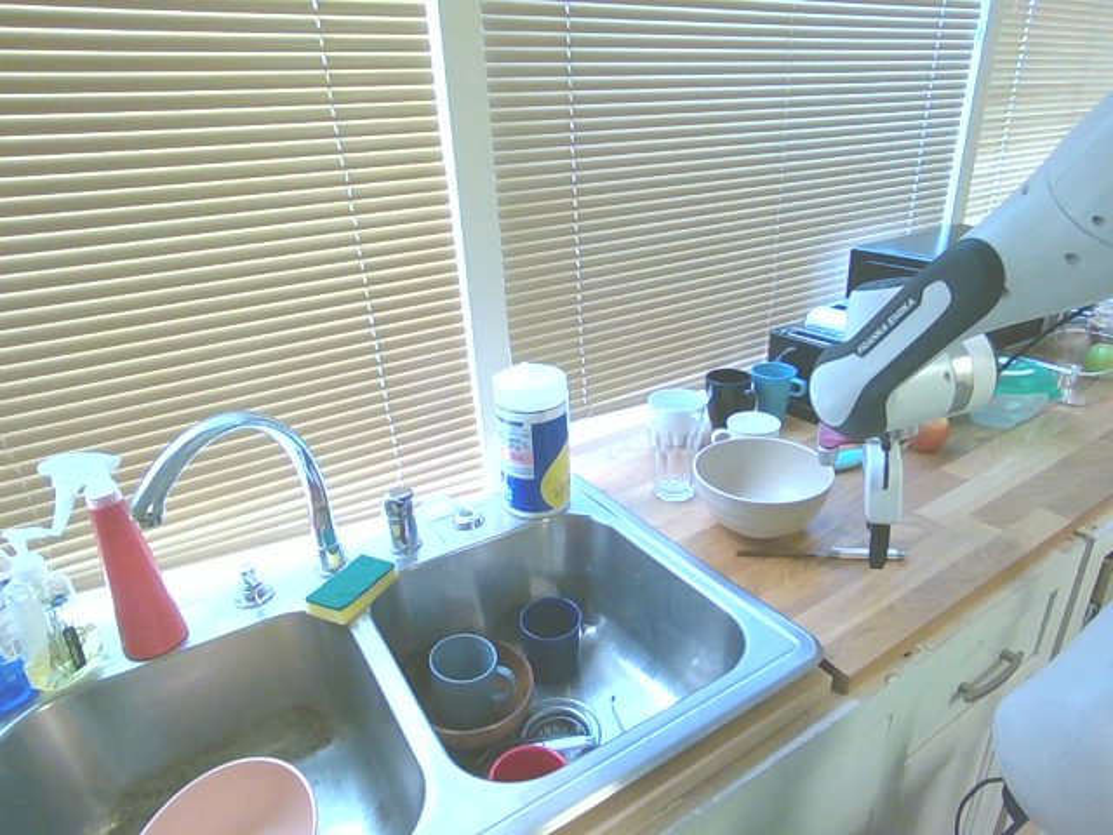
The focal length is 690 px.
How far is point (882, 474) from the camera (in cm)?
73.6
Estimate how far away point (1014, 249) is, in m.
0.490
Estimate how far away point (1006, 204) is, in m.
0.504
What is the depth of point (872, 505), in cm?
75.9
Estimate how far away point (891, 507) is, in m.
0.752
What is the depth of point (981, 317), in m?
0.518
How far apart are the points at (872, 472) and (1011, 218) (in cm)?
32.8
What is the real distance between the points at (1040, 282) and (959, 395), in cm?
19.2
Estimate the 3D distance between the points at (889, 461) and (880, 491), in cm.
3.4
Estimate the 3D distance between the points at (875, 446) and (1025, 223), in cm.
34.5
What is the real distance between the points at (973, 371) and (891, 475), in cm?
14.4
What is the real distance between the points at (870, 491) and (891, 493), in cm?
2.1
